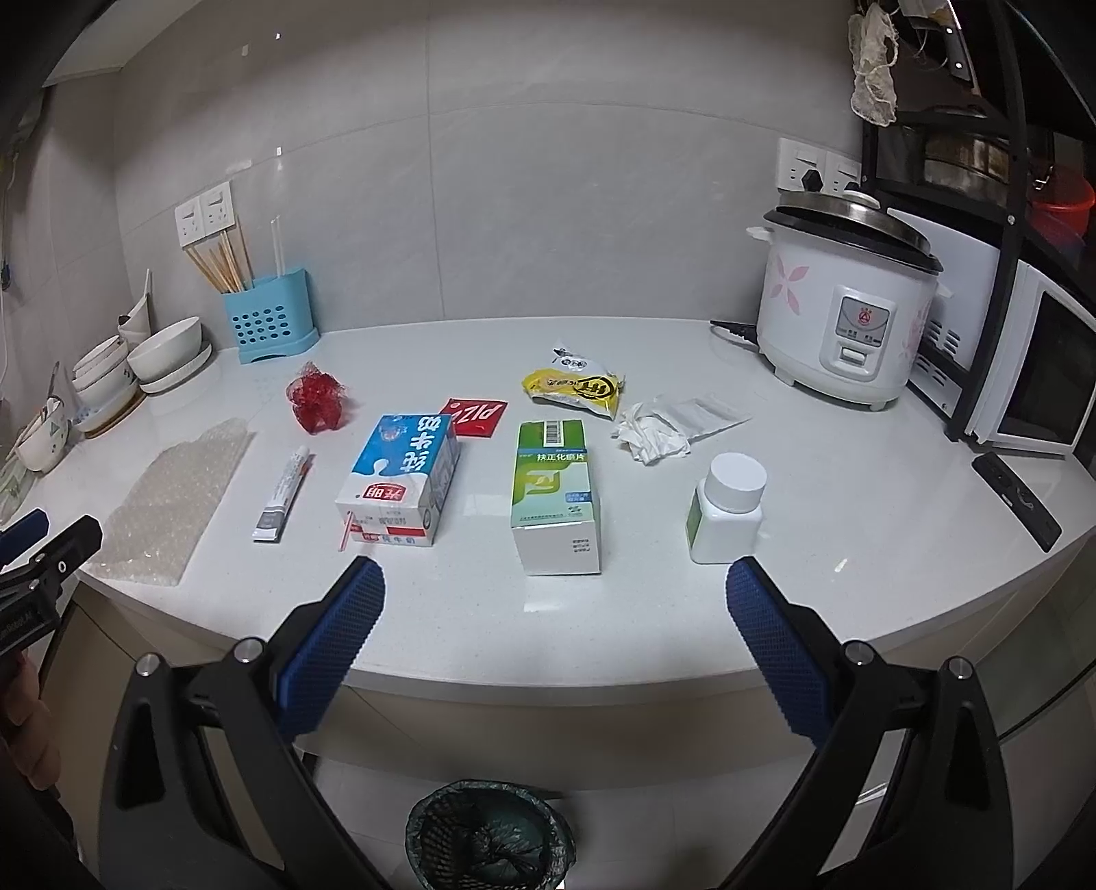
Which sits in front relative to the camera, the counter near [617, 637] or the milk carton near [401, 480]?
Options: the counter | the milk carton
the counter
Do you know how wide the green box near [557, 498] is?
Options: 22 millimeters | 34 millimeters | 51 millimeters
51 millimeters
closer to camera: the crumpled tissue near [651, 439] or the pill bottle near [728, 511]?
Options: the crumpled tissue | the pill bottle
the pill bottle
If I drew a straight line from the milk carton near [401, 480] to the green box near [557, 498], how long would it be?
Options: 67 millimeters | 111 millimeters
111 millimeters
